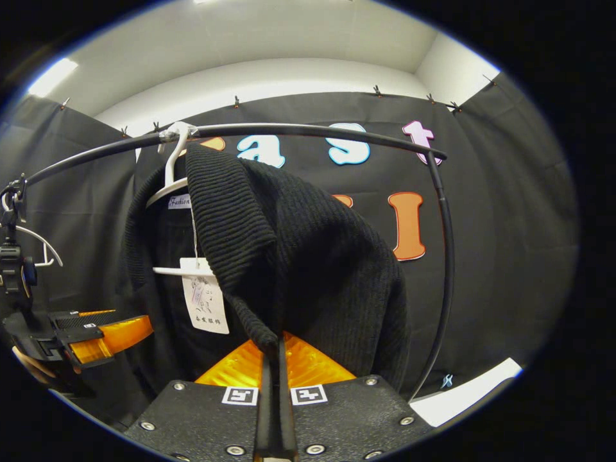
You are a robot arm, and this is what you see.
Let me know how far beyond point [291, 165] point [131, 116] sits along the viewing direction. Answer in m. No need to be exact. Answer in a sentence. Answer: How much farther point [131, 116] is than point [291, 165] from the camera: 0.17 meters.
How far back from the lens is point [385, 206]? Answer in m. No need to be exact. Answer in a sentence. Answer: From the viewpoint of this photo, point [385, 206] is 0.85 meters away.
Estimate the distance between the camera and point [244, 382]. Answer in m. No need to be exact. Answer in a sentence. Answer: The distance between the lens and point [244, 382] is 0.07 meters.
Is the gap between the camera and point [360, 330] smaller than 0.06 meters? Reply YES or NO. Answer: NO
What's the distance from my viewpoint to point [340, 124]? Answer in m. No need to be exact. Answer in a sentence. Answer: The distance between the lens and point [340, 124] is 0.92 meters.
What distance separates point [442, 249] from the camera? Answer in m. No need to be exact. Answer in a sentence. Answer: The camera depth at point [442, 249] is 0.83 meters.
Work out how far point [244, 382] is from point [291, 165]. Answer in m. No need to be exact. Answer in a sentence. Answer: Between point [244, 382] and point [291, 165], the distance is 0.92 meters.
